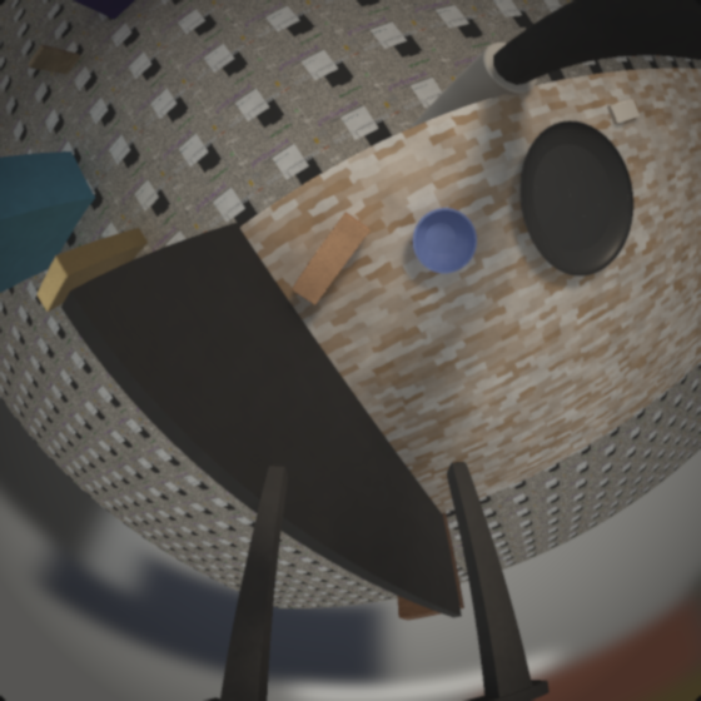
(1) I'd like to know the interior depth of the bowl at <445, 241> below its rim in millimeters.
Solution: 26
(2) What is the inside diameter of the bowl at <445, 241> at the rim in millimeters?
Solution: 88
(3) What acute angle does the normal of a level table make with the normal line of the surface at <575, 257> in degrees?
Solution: 23
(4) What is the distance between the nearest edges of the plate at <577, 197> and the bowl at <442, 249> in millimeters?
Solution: 84
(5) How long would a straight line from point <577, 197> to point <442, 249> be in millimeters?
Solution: 269
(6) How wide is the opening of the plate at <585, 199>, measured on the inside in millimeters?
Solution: 259
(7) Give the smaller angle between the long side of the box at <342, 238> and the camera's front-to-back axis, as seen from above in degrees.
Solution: 35
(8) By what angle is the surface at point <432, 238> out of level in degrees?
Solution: 2
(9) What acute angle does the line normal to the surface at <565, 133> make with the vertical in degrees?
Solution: 29
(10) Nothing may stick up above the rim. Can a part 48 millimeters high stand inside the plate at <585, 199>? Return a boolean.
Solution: False
